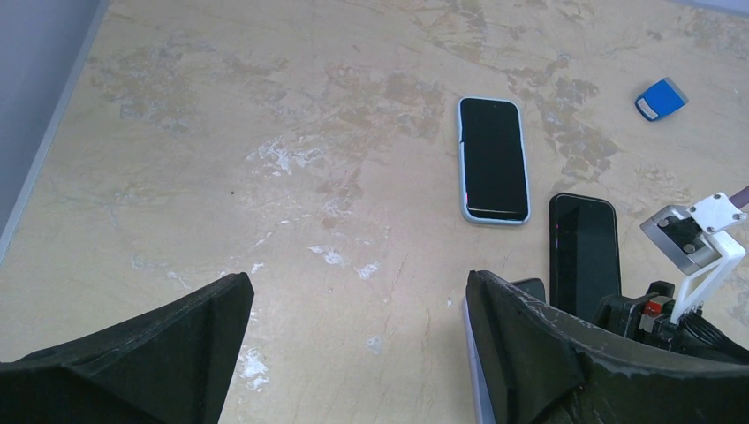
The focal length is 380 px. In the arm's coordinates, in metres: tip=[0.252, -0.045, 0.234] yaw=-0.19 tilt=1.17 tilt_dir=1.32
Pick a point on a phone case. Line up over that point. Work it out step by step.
Phone case: pixel (469, 216)
Spot straight below the gripper: (339, 319)
Error right in the image ≈ 0.132 m
Error up in the image ≈ 0.106 m
Image right, in the arm's axes = (cos(yaw), sin(yaw)) = (cos(-0.19), sin(-0.19)) = (0.982, -0.189)
Image up, in the arm's axes = (-sin(yaw), cos(yaw)) = (0.189, 0.982)
Move = error right * image right + error up * image up = 0.132 * (0.982, -0.189) + 0.106 * (0.189, 0.982) = (0.150, 0.079) m
Goal = tip + move = (0.252, -0.045) + (0.150, 0.079) = (0.402, 0.034) m
Distance to move = sqrt(0.150^2 + 0.079^2) = 0.170 m
Lined up before moving (within 0.02 m)? 0.170 >= 0.02, so no
